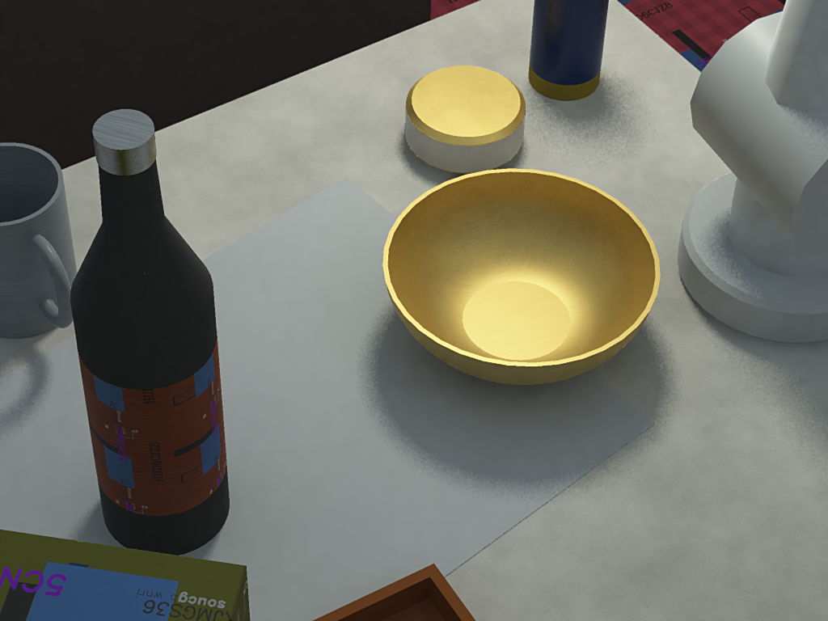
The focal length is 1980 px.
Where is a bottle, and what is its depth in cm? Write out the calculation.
Position in the image: (149, 356)
Edges: (76, 338), (216, 326)
Apparent size = sqrt((216 - 76)^2 + (338 - 326)^2) = 141 px
Real size: about 7.4 cm
Distance from the camera = focal length * real size / apparent size = 1980 * 7.4 / 141 = 103.9 cm
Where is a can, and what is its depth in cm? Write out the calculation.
Position in the image: (465, 119)
Edges: (405, 119), (524, 119)
Apparent size = 524 - 405 = 119 px
Real size: about 8.3 cm
Distance from the camera = focal length * real size / apparent size = 1980 * 8.3 / 119 = 138.1 cm
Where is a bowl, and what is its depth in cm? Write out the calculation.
Position in the image: (521, 275)
Edges: (385, 276), (660, 276)
Apparent size = 660 - 385 = 275 px
Real size: about 17.4 cm
Distance from the camera = focal length * real size / apparent size = 1980 * 17.4 / 275 = 125.3 cm
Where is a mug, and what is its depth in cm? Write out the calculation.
Position in the image: (33, 243)
Edges: (38, 149), (38, 335)
Apparent size = 335 - 149 = 186 px
Real size: about 12.1 cm
Distance from the camera = focal length * real size / apparent size = 1980 * 12.1 / 186 = 128.8 cm
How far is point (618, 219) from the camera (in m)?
1.296
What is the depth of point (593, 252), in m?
1.312
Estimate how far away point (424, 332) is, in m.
1.211
